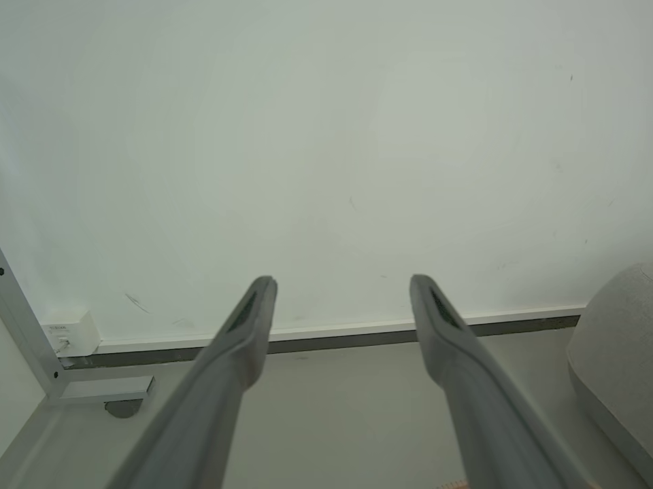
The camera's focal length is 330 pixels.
| pixel (545,284) distance from lens | 785 mm. |
| pixel (21,231) z distance from camera | 621 mm. |
| camera range to pixel (489,205) | 683 mm. |
| farther target (pixel (554,224), pixel (608,358)) | Pixel (554,224). |
